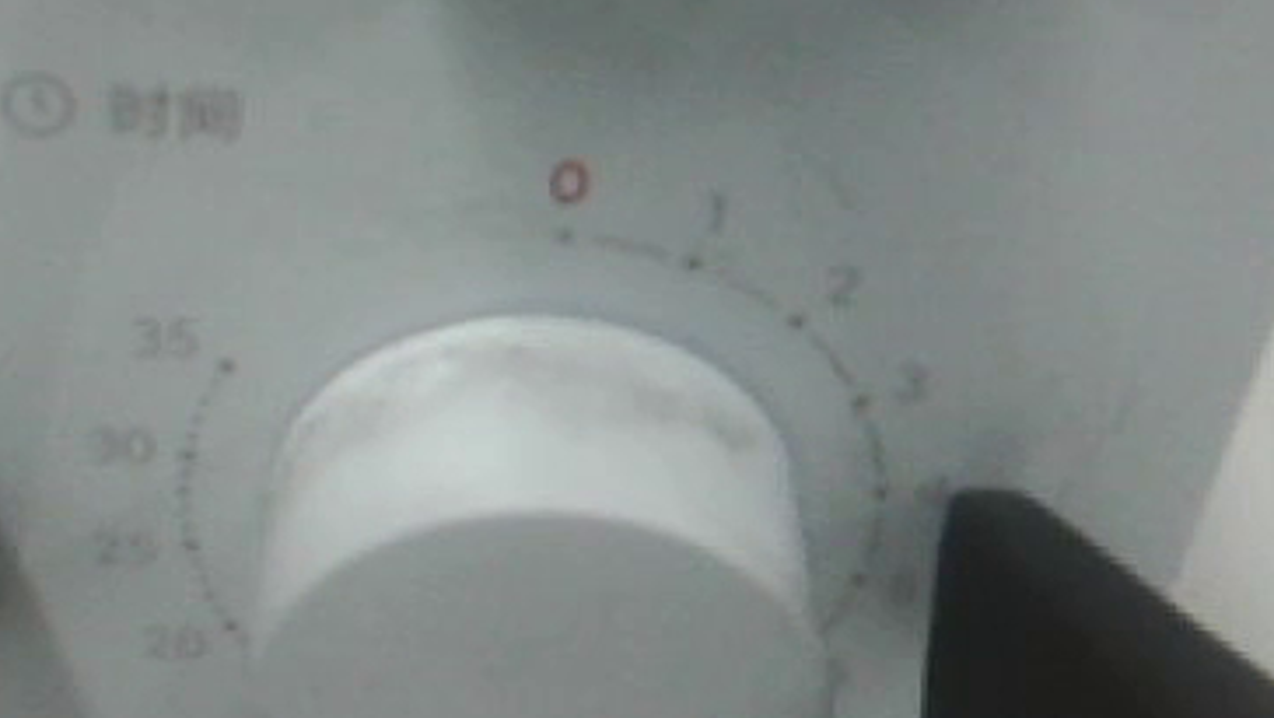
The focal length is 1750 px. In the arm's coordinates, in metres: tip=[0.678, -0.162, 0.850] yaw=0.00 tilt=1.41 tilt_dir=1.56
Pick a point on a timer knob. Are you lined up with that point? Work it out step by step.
Timer knob: at (537, 579)
Going straight down, the gripper lands at: (471, 602)
Gap right in the picture ≈ 0.003 m
Gap up in the picture ≈ -0.013 m
Picture right, in the arm's axes = (cos(yaw), sin(yaw)) = (cos(0.00), sin(0.00)) = (1.000, 0.000)
Picture up, in the arm's axes = (-sin(yaw), cos(yaw)) = (0.000, 1.000)
Move = gap right × picture right + gap up × picture up = 0.003 × (1.000, 0.000) + (-0.013) × (0.000, 1.000) = (0.003, -0.013) m
Goal = tip + move = (0.678, -0.162) + (0.003, -0.013) = (0.681, -0.175) m
Distance to move = √(0.003² + (-0.013)²) = 0.013 m
Lined up (within 0.02 m)? 0.013 < 0.02, so yes
